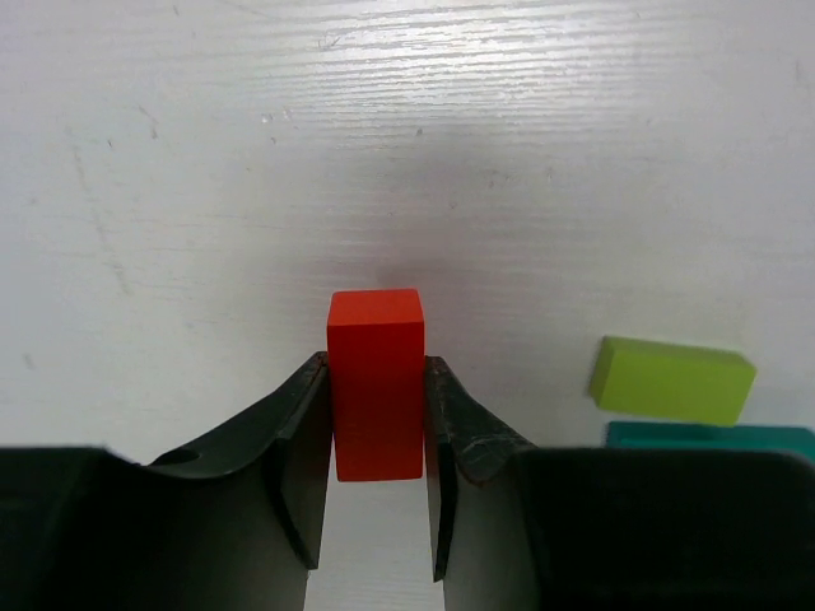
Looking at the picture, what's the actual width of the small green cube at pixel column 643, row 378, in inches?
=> My estimate is 1 inch.
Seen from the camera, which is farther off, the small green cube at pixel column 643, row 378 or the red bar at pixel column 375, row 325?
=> I'd go with the small green cube.
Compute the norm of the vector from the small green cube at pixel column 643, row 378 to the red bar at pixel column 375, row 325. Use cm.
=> Around 11 centimeters, point to point.
